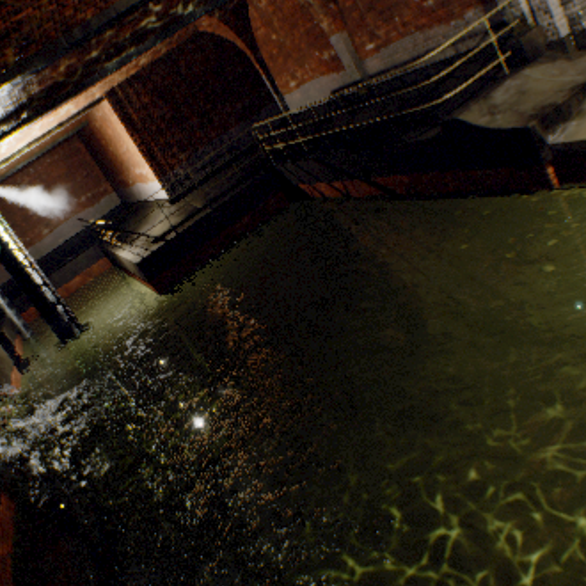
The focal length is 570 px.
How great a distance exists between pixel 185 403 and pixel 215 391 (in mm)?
1638

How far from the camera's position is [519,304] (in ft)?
39.6

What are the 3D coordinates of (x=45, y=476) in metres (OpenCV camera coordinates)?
(-5.55, 4.11, 11.79)

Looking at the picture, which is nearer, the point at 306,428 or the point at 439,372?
the point at 439,372

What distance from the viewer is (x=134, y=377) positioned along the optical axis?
22.8 m

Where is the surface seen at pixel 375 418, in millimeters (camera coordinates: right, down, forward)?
(1747, 2895, 13572)

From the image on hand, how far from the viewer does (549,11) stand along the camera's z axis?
33.9ft

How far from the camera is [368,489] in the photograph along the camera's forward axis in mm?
11769

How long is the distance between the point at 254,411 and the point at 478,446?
640 centimetres

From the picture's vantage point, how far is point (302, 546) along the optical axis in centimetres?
1118

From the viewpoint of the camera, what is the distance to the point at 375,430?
1328 centimetres

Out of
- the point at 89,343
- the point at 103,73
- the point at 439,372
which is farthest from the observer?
the point at 89,343

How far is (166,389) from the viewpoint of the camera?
1985 centimetres

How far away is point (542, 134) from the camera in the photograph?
918 centimetres

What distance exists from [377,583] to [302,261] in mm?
9988

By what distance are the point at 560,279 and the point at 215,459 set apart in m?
9.08

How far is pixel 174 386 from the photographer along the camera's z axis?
1934 centimetres

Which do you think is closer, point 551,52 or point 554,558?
point 554,558

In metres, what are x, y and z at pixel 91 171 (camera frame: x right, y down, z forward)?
(-9.79, -5.83, 26.05)

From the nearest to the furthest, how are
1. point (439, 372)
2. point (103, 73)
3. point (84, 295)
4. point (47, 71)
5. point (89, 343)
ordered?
point (47, 71) → point (103, 73) → point (439, 372) → point (89, 343) → point (84, 295)

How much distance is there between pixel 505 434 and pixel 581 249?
3534mm

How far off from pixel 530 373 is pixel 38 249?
21782mm

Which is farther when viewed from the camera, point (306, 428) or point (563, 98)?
point (306, 428)
